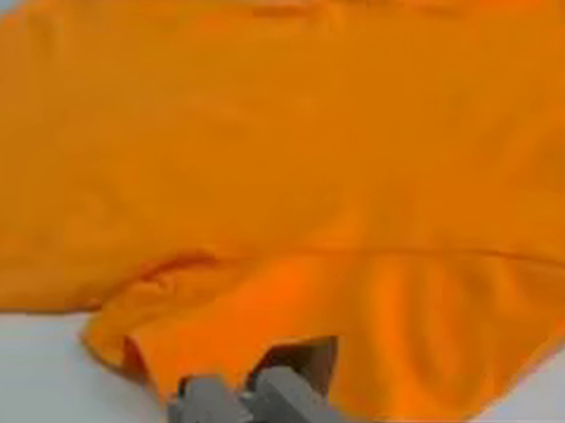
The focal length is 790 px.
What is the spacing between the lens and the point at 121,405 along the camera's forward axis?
0.309m

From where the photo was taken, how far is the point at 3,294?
380 mm

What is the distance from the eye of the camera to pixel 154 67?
0.596 m

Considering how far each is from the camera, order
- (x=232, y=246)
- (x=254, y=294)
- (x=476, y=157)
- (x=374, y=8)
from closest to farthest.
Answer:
(x=254, y=294), (x=232, y=246), (x=476, y=157), (x=374, y=8)

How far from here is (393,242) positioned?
36.5cm

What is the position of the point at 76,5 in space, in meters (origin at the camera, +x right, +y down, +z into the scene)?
(-0.178, -0.184, 0.742)

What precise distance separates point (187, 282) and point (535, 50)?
307 millimetres

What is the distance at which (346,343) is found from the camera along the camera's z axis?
31.1 centimetres

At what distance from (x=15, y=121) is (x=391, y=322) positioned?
13.06 inches

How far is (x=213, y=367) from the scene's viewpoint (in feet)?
1.020

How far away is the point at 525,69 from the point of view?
1.644 feet

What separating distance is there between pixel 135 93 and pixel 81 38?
13.8 cm

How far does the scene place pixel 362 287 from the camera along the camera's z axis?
335mm

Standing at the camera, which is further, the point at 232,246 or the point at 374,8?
the point at 374,8

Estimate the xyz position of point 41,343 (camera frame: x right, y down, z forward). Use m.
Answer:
(-0.095, 0.053, 0.348)

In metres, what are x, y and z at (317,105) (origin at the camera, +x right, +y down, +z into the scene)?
(0.024, -0.068, 0.504)

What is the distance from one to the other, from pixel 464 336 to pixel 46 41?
1.607 ft

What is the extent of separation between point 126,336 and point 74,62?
0.347 metres

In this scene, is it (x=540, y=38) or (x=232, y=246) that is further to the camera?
(x=540, y=38)

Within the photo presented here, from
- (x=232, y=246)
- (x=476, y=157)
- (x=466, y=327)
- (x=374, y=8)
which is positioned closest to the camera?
(x=466, y=327)

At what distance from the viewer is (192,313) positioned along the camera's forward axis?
1.096ft

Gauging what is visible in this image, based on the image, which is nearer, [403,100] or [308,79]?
[403,100]

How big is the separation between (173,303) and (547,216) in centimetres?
17.3
